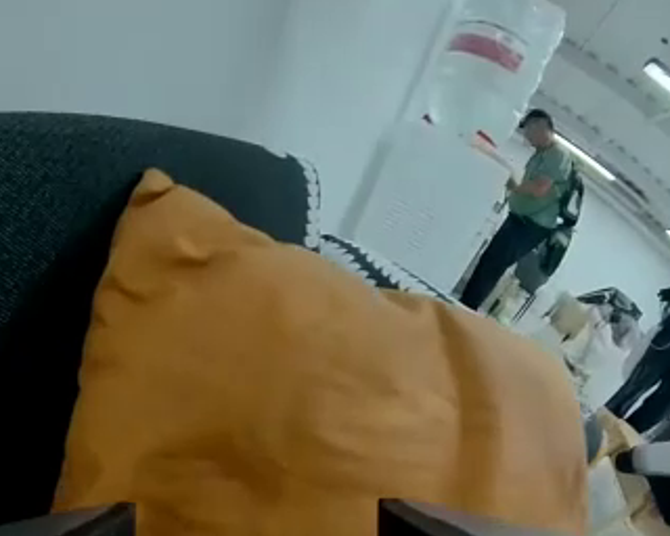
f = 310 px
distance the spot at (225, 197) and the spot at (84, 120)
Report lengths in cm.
14 cm.
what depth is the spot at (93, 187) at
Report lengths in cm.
16 cm.
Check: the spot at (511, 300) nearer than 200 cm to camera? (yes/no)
No.
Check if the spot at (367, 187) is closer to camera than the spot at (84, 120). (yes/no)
No.
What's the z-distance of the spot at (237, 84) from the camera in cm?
32 cm.
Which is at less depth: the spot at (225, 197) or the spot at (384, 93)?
The spot at (225, 197).
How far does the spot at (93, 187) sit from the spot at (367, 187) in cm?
77 cm.
